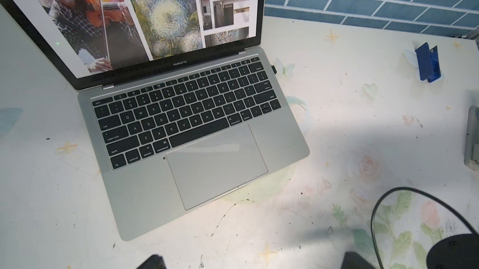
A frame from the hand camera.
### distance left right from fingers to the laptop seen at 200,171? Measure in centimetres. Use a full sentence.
To line the gripper up with the laptop seen at 200,171, it needs to move 8.2 cm left.

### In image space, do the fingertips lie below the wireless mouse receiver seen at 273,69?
Yes.

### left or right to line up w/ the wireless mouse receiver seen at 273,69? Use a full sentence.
Relative to the end effector, the wireless mouse receiver seen at 273,69 falls on the right.

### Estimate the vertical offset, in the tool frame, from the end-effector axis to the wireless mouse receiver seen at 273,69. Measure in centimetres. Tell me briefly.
The gripper should go 5.5 cm up.

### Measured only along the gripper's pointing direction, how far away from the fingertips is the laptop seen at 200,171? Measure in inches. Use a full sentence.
Along where the gripper points, the separation between its tips and the laptop seen at 200,171 is 7.2 in.

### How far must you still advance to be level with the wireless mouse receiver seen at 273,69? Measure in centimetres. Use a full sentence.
In the gripper's forward direction, the gap from the tips to the wireless mouse receiver seen at 273,69 measures 32.0 cm.

